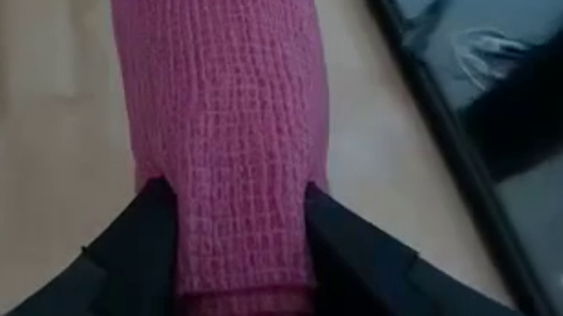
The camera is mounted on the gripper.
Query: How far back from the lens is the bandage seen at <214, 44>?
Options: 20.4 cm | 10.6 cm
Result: 10.6 cm
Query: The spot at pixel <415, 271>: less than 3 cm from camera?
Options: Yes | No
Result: No
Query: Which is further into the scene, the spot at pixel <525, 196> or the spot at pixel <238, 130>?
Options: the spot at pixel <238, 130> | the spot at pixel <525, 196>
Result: the spot at pixel <525, 196>
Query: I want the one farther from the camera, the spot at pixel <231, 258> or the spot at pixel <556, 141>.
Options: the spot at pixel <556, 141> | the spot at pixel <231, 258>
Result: the spot at pixel <556, 141>
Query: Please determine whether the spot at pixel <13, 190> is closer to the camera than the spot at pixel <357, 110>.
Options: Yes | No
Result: Yes
